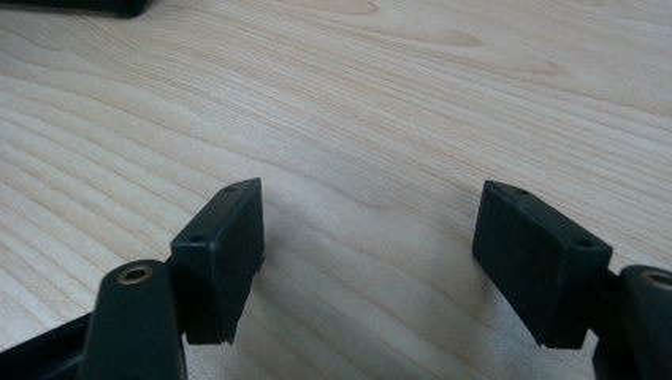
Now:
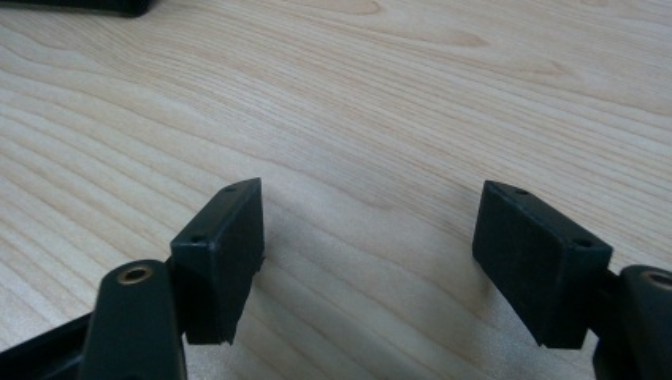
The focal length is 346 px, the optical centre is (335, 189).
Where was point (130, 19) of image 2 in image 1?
[126, 20]
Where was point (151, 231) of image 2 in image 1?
[146, 233]
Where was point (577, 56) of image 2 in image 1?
[573, 55]
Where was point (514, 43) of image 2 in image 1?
[510, 43]
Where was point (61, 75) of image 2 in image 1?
[56, 76]
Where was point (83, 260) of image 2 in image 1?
[78, 262]
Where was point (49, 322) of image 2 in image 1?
[44, 324]
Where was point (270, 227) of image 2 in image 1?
[267, 228]
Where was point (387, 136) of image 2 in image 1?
[383, 137]
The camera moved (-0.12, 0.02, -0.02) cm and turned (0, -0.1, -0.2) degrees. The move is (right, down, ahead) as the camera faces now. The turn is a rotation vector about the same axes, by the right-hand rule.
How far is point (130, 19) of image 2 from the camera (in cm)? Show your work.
Match in image 1: (126, 20)
Lens distortion: small
Without the rotation = (126, 20) rotated by (0, 0.1, 0.2) degrees = (127, 19)
Shift in x = 127 − 130 = -3 px, too small to triangulate
Estimated depth ≈ 16.0 cm
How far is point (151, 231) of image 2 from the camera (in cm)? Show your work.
Match in image 1: (146, 233)
Lens distortion: small
Without the rotation = (146, 233) rotated by (0, 0.1, 0.2) degrees = (147, 232)
Shift in x = 147 − 151 = -4 px, too small to triangulate
Estimated depth ≈ 10.8 cm
